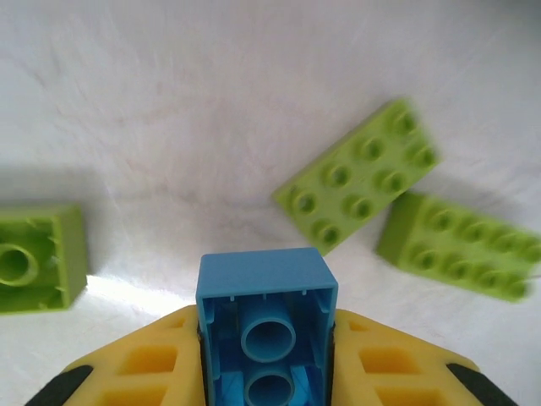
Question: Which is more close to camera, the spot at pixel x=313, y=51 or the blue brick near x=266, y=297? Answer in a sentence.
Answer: The spot at pixel x=313, y=51 and the blue brick near x=266, y=297 differ in depth, and the closer of them is the blue brick near x=266, y=297.

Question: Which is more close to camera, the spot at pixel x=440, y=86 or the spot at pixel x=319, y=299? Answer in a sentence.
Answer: The spot at pixel x=440, y=86 and the spot at pixel x=319, y=299 differ in depth, and the closer of them is the spot at pixel x=319, y=299.

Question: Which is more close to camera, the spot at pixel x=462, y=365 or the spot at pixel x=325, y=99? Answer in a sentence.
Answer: The spot at pixel x=462, y=365 and the spot at pixel x=325, y=99 differ in depth, and the closer of them is the spot at pixel x=462, y=365.

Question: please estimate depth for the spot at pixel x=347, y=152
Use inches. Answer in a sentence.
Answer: The camera sees the spot at pixel x=347, y=152 at a depth of 4.9 inches.

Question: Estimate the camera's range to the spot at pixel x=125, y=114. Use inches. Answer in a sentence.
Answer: The estimated depth of the spot at pixel x=125, y=114 from the camera is 4.6 inches.

